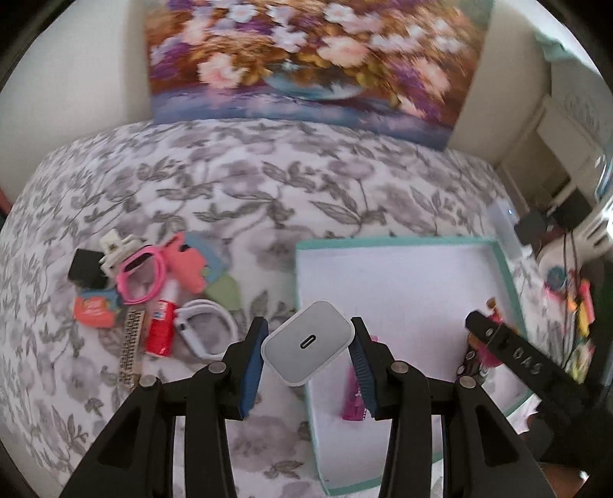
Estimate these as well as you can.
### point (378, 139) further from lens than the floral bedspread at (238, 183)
yes

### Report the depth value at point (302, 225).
approx. 26.2 cm

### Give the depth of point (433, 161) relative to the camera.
approx. 36.5 cm

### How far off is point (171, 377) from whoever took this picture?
approx. 17.4 cm

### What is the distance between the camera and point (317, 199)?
approx. 28.3 cm

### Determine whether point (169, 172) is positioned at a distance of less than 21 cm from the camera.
no

